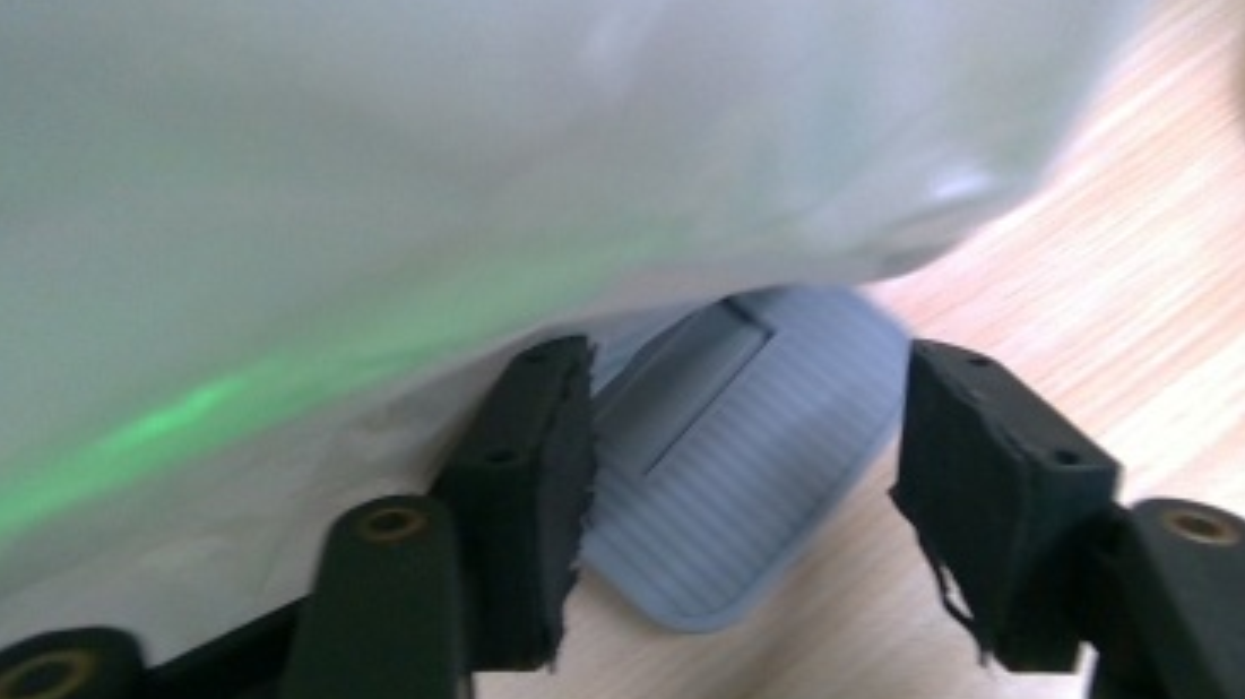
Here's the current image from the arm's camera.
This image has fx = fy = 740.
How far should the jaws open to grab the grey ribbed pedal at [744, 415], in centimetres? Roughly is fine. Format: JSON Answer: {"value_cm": 4}
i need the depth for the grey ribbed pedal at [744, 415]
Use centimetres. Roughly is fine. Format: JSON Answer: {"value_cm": 13}
